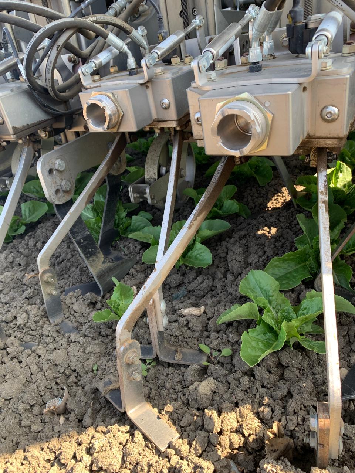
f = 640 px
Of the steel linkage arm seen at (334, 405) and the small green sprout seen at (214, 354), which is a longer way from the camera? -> The small green sprout.
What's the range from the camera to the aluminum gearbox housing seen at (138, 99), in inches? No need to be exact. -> 38 in.
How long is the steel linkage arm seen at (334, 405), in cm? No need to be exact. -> 39 cm.
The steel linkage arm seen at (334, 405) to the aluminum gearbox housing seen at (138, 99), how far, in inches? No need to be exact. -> 21 in.
